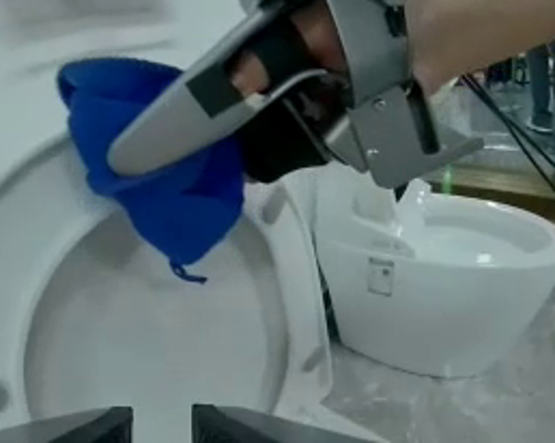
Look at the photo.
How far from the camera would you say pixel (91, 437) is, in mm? 72mm.
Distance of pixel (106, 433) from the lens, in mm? 78mm.
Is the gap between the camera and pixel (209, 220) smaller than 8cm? No.
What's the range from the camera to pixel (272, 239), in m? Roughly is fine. 0.33m.
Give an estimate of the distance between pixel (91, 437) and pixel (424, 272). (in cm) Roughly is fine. 84cm.
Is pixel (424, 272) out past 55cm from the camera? Yes.
